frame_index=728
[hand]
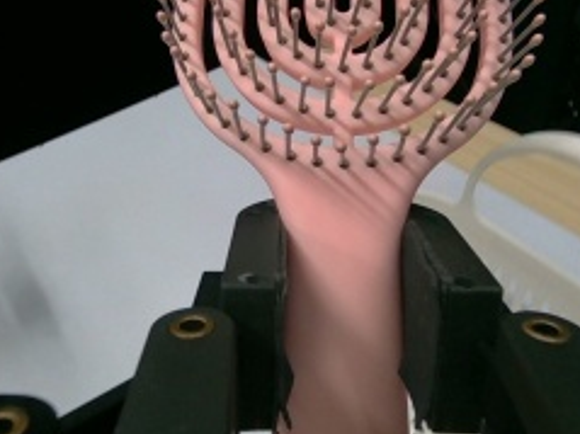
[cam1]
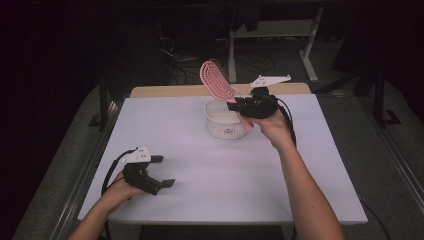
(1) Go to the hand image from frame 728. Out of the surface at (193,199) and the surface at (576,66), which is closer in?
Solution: the surface at (193,199)
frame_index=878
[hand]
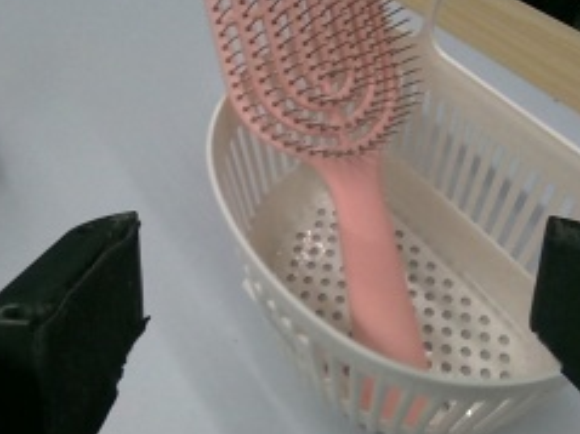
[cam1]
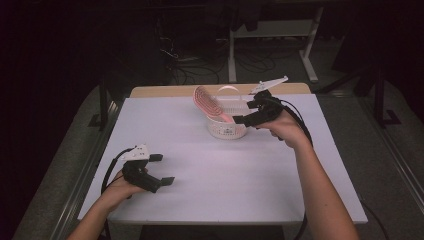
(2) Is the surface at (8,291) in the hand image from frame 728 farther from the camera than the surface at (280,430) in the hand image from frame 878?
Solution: yes
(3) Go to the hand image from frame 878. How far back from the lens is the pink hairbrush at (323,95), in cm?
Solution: 19.8 cm
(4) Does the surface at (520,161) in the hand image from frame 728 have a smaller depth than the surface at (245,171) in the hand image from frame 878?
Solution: no
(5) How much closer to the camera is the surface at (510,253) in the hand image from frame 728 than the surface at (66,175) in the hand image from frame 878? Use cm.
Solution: 9.8 cm
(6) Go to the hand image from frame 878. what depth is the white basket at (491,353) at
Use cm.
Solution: 23.9 cm
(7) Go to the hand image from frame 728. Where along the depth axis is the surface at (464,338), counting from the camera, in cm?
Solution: 6.6 cm
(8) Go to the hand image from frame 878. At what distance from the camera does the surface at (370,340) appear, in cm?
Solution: 19.6 cm
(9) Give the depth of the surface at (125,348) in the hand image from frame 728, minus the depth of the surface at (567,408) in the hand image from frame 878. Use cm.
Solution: 10.2 cm
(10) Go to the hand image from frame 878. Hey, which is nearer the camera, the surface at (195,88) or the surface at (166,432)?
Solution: the surface at (166,432)
